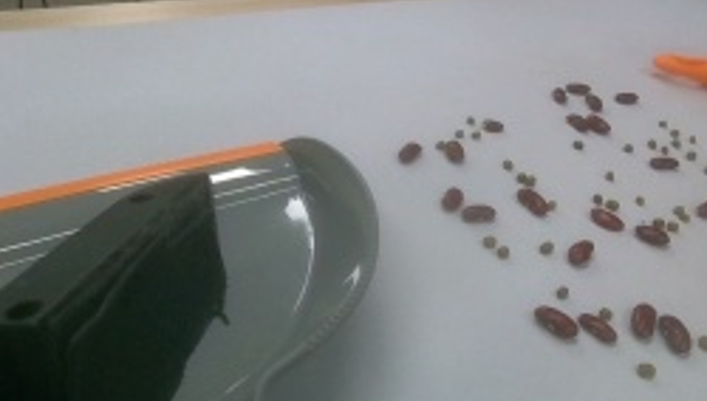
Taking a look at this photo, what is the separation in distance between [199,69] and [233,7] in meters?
0.17

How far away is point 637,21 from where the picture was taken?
1.663 ft

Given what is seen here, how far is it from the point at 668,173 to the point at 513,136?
0.272ft

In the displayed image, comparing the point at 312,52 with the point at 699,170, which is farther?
the point at 312,52

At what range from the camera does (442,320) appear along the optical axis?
21.0 centimetres

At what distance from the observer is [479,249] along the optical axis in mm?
240

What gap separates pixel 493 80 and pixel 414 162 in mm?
119

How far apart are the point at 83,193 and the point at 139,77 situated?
113 millimetres

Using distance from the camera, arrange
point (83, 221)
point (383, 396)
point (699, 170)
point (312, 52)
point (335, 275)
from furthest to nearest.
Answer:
1. point (312, 52)
2. point (699, 170)
3. point (83, 221)
4. point (335, 275)
5. point (383, 396)

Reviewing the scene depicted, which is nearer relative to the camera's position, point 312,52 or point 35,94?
point 35,94

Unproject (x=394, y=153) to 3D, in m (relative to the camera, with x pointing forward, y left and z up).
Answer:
(0.297, -0.021, 0.023)

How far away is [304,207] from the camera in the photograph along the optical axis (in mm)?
253

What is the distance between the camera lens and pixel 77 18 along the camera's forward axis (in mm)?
459

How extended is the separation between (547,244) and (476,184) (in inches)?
1.94

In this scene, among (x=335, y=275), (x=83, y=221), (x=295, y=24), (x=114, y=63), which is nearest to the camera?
(x=335, y=275)

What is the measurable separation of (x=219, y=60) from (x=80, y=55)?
0.07 metres

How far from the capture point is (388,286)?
22.2 cm

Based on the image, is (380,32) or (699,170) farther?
(380,32)

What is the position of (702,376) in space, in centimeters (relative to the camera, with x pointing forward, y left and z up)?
(19.3, -11.6, -5.9)

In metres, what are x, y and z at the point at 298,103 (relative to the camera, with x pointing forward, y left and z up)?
(0.332, 0.028, 0.052)

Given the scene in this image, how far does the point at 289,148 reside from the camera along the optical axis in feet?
0.88

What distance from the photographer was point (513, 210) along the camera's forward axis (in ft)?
0.87

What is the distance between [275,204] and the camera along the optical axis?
0.833ft
